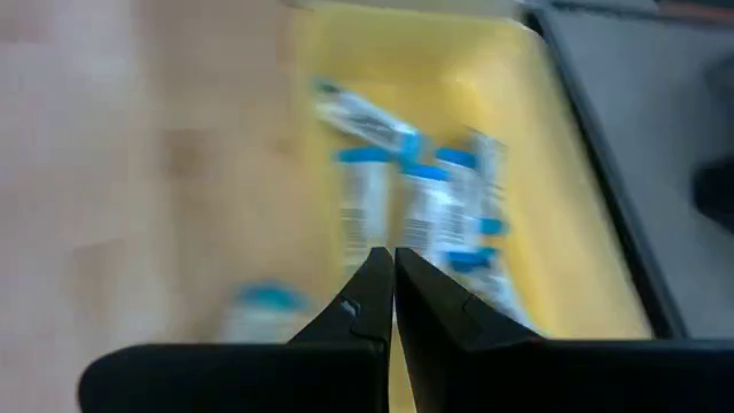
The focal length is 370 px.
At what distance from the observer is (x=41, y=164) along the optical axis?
0.668 ft

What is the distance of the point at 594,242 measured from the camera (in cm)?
26.4

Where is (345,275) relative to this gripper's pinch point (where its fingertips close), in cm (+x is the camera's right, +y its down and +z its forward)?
(-2.2, 2.6, 12.6)

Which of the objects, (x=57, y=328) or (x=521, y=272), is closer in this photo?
(x=57, y=328)

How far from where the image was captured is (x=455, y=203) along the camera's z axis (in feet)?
0.891

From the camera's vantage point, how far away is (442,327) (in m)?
0.065

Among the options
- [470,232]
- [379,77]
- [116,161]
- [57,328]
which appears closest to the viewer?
[57,328]

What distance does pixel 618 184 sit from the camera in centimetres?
34.1

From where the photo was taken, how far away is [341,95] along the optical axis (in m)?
0.270

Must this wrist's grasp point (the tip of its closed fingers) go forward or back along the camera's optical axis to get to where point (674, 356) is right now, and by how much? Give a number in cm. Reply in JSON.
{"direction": "back", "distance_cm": 7.4}

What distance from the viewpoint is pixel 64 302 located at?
0.190m

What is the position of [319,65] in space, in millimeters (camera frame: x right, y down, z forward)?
(-31, -97, 261)

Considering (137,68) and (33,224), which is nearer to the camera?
(33,224)

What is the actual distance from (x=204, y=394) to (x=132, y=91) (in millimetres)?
250

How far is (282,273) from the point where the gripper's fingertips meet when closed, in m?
0.140

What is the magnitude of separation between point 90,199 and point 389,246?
181 millimetres

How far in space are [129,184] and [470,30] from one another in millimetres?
247

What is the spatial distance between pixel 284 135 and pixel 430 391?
0.703 feet

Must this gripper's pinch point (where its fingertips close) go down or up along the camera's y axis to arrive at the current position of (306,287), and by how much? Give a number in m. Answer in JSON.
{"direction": "down", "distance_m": 0.033}

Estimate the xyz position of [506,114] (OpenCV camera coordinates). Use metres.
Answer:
(0.121, -0.077, 0.318)

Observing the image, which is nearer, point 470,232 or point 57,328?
point 57,328

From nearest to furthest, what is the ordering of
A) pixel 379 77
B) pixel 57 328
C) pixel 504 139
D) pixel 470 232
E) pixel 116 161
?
pixel 57 328 < pixel 116 161 < pixel 470 232 < pixel 379 77 < pixel 504 139

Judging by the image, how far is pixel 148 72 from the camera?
0.238 metres

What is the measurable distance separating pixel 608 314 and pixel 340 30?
0.865 ft

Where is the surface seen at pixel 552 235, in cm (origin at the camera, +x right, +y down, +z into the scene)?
(14.9, 2.4, 29.5)

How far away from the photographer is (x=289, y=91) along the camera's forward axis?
270 millimetres

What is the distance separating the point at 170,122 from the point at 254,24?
99 millimetres
